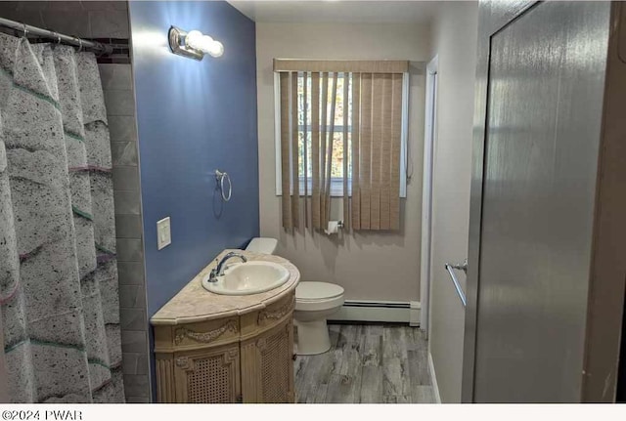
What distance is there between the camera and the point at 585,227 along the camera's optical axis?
2.20ft

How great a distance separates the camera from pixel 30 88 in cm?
157

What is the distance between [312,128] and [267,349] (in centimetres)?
189

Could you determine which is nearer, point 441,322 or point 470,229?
point 470,229

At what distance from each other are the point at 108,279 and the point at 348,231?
2.29m

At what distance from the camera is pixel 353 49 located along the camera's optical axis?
12.3 feet

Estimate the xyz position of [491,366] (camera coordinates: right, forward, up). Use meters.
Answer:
(0.38, 1.12, -0.34)

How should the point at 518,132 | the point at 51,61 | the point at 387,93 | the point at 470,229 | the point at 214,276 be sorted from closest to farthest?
the point at 518,132
the point at 470,229
the point at 51,61
the point at 214,276
the point at 387,93

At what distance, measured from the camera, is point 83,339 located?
5.80ft

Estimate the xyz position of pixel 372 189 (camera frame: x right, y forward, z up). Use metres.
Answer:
(0.44, 3.87, 0.16)

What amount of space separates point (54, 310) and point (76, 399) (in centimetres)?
33

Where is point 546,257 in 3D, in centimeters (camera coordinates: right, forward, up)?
(37, 81, -7)

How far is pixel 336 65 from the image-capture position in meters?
3.71

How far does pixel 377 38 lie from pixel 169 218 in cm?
220

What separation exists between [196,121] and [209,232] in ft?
2.03

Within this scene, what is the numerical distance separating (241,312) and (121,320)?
0.47 m

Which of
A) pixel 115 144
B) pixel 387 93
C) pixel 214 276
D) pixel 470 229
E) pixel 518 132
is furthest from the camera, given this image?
pixel 387 93

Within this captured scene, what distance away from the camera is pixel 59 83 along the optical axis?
1.72 metres

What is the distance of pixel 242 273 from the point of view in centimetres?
279

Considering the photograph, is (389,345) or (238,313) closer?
(238,313)

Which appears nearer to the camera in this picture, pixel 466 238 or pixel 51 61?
pixel 51 61

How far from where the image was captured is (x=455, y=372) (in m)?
2.34

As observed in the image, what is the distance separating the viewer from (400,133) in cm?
378
